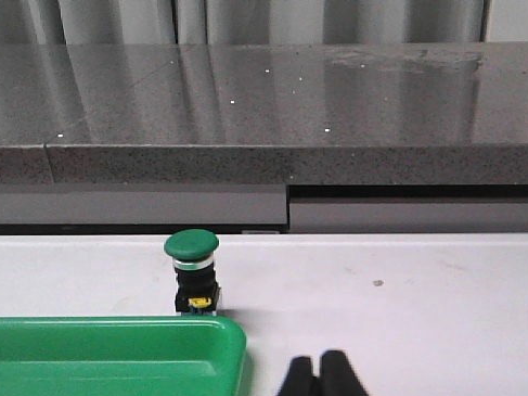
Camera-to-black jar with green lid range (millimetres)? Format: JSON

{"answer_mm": 374}

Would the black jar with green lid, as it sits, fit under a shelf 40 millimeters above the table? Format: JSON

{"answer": false}

